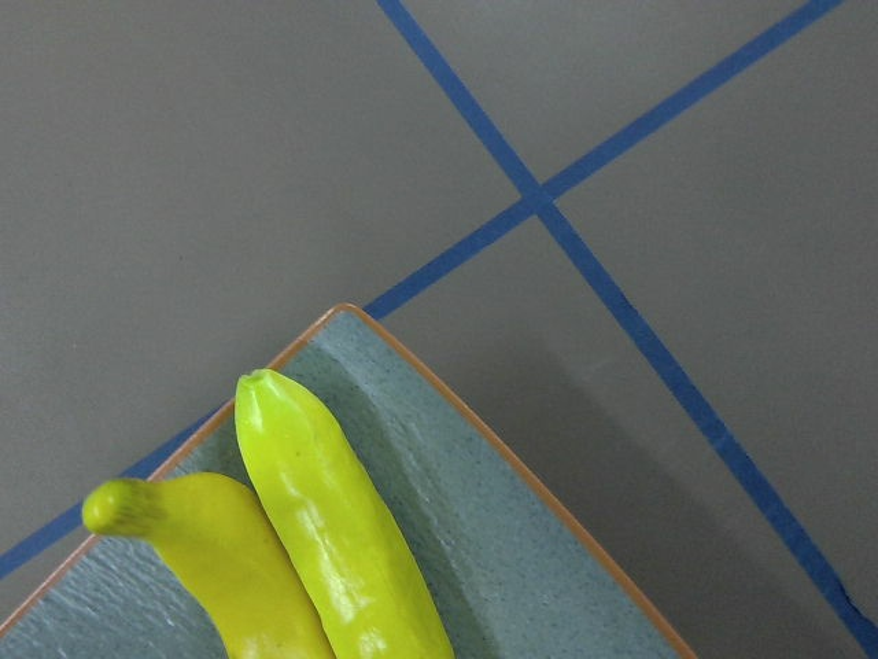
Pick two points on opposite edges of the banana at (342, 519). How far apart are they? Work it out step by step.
Physical size ~ 3.6 cm
Edge pixels: (286, 547), (382, 500)
Size in the image = sqrt((382 - 286)**2 + (547 - 500)**2) = 107 px
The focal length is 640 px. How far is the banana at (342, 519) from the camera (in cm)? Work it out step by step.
Depth = focal length * physical size / size in the image = 640 * 3.6 / 107 = 21.5 cm
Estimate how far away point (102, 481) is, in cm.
31.8
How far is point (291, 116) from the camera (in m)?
0.339
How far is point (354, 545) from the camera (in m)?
0.216
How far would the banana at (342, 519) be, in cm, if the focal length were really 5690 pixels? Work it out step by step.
Depth = focal length * physical size / size in the image = 5690 * 3.6 / 107 = 191.4 cm
